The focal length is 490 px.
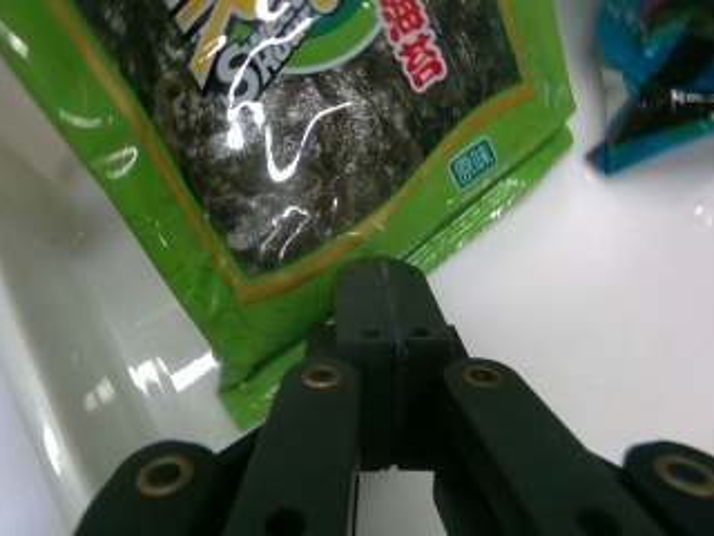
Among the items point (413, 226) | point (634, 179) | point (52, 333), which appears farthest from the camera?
point (634, 179)

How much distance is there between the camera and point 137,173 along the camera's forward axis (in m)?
0.084

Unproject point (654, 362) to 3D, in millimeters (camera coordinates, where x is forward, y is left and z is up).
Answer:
(127, -76, -24)

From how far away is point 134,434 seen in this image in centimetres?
9.7

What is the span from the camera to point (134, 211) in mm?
85

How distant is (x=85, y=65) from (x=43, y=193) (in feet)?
0.129

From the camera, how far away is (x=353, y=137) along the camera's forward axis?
9.8 cm

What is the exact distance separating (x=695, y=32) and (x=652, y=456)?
10.8cm

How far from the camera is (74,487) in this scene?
66mm

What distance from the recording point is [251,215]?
0.093 meters

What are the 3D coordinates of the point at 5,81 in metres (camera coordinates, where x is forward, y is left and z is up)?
(0.087, 0.066, 0.035)

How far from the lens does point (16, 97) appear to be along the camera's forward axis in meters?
0.089

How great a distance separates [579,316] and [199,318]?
94 mm

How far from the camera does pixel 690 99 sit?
0.124 metres

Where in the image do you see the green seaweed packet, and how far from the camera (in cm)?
(302, 144), 9.4 cm

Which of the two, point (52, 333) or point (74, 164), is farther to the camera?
point (74, 164)

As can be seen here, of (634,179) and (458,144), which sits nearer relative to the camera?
(458,144)
